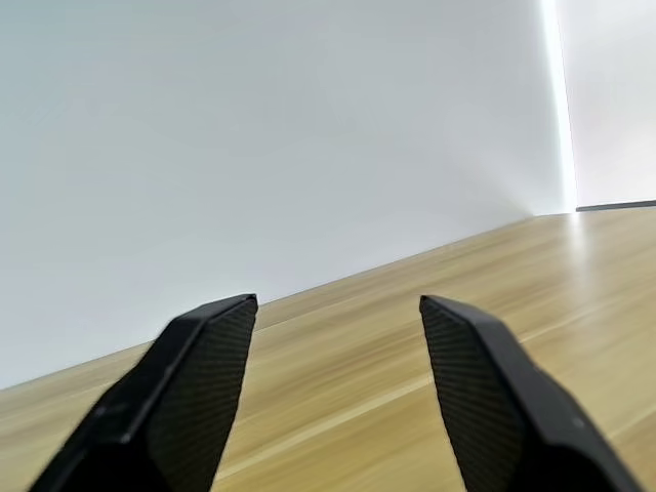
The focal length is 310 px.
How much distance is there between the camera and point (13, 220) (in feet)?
1.679

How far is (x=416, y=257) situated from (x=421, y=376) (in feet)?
1.378

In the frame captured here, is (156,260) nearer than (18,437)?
No

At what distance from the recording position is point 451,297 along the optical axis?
1.475 ft

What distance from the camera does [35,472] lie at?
302 mm

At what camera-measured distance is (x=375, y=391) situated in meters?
0.298

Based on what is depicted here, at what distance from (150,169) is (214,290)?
0.798 ft

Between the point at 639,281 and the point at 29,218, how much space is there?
891 mm

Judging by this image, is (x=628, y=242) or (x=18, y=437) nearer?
(x=18, y=437)

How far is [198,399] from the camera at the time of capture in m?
0.067

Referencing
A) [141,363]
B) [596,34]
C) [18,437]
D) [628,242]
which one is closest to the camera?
[141,363]

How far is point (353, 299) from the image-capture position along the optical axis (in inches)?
21.14

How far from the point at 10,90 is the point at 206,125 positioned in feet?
1.023

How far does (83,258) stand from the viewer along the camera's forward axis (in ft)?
1.782

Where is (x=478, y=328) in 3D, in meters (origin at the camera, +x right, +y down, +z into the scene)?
(0.033, 0.014, 0.070)

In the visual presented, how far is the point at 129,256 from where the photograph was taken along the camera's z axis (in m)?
0.560

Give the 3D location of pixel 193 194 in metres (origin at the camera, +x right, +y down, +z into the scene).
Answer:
(-0.257, -0.132, 0.570)

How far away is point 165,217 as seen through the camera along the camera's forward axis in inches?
22.21

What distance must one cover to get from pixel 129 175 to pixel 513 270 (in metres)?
0.665

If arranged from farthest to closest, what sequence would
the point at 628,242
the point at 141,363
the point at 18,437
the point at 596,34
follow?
the point at 596,34, the point at 628,242, the point at 18,437, the point at 141,363

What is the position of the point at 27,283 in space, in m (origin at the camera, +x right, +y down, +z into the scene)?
(-0.524, 0.030, 0.527)

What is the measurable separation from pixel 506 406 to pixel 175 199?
0.617 meters

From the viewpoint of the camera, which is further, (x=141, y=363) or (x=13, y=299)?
(x=13, y=299)
